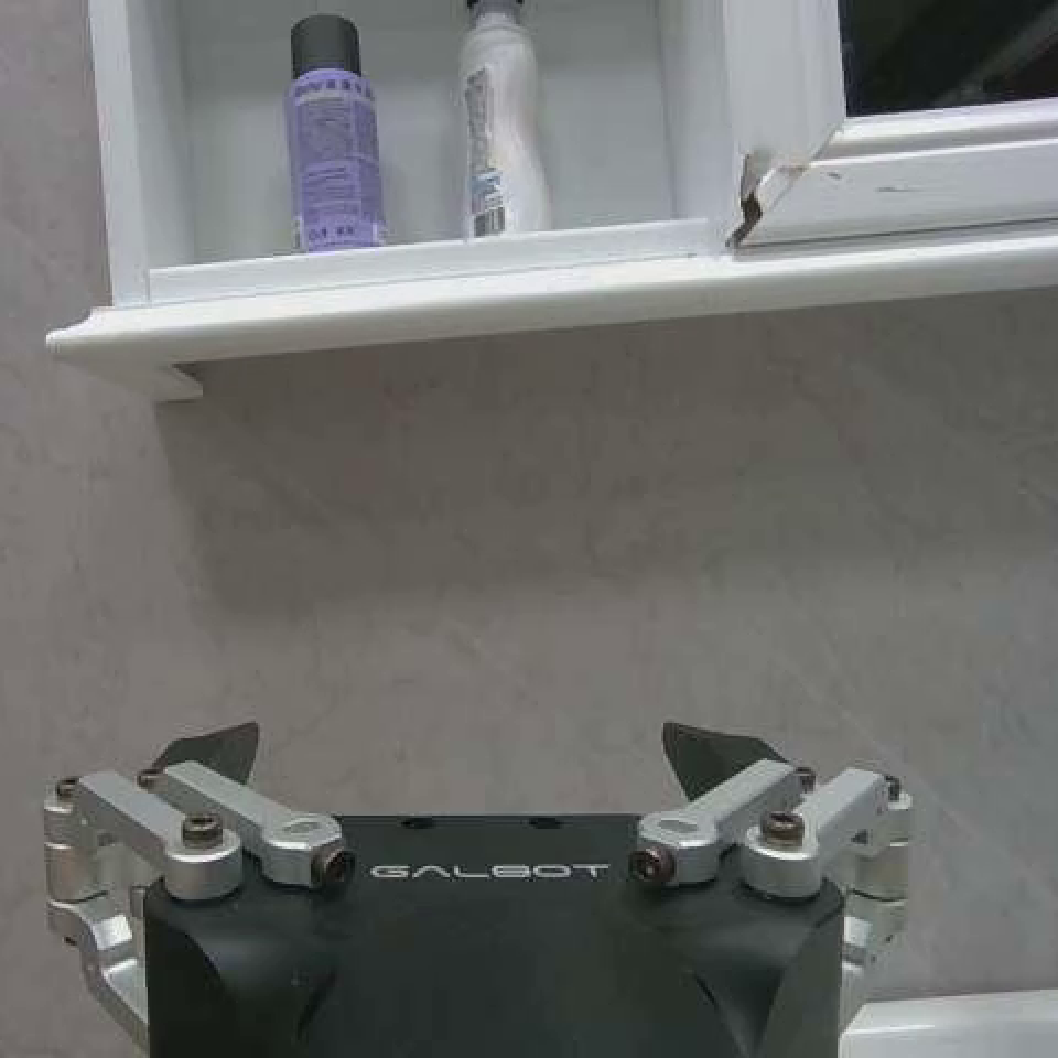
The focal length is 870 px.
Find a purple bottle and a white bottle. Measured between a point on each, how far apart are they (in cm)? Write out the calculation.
Purple bottle: pixel (338, 203), depth ≈ 40.9 cm
White bottle: pixel (505, 197), depth ≈ 43.3 cm
Difference in the image plane ≈ 8.3 cm
Depth difference = 43.3 - 40.9 = 2.4 cm
Total distance = sqrt(difference in the image plane^2 + depth difference^2) = sqrt(8.3^2 + 2.4^2) = 8.6 cm
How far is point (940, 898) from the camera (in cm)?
48.2
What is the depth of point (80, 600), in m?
0.499
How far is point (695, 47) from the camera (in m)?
0.415
